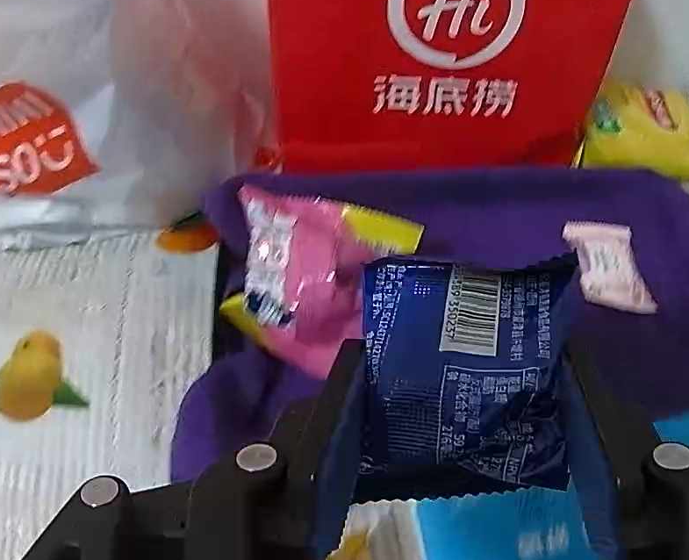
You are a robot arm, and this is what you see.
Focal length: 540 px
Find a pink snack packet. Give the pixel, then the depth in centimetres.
(289, 276), 27.5 cm

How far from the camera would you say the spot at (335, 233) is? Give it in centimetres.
~28.9 cm.

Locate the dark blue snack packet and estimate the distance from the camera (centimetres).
(469, 363), 10.7 cm

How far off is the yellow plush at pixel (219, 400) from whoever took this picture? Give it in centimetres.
I can't answer that: there isn't a yellow plush in the photo.

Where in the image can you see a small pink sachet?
(609, 267)

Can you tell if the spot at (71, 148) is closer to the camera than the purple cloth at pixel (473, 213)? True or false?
True.

